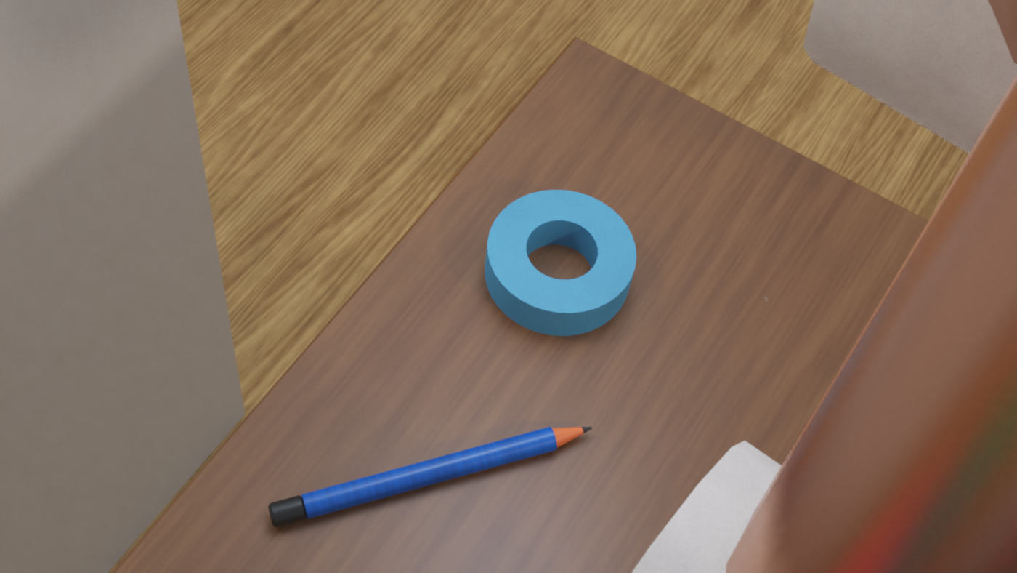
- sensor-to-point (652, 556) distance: 35.2 centimetres.
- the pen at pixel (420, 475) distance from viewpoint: 55.7 centimetres.
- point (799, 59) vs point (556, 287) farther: Point (799, 59).
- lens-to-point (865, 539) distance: 28.5 centimetres.
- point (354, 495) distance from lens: 55.1 centimetres.
